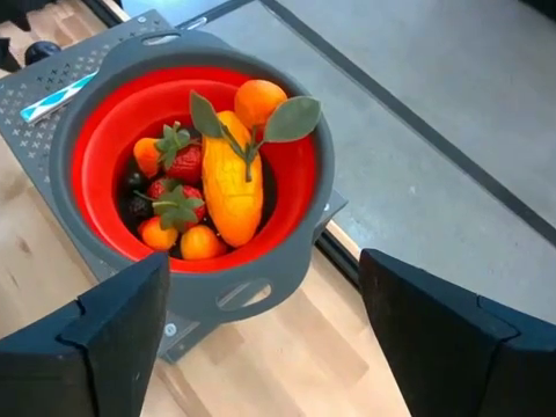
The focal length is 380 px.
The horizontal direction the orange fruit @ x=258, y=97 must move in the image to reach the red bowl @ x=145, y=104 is left.
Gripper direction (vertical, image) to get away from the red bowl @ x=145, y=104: down.
